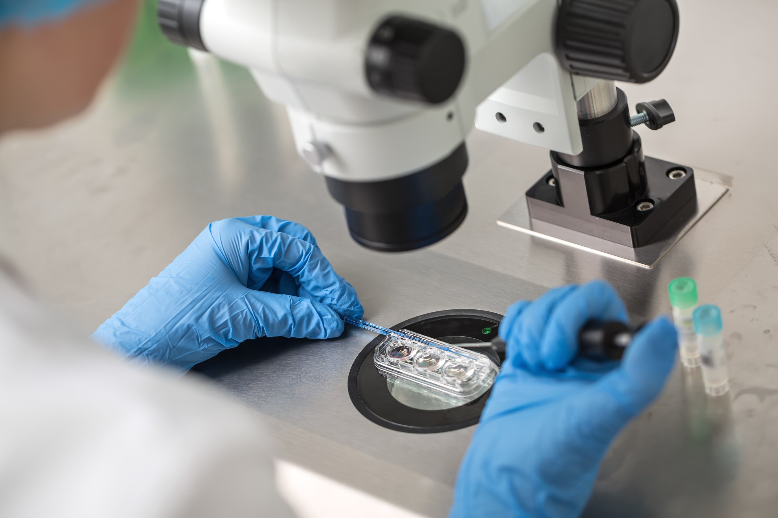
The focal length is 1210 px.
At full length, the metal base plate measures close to 17.1 cm.
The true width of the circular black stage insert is 11.0 cm.
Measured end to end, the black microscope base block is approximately 12.3 cm.
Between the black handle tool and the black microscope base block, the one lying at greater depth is the black microscope base block.
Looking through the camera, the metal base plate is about 87.3 cm away.
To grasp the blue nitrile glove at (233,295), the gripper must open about 8.6 cm.
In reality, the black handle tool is 2.0 cm wide.
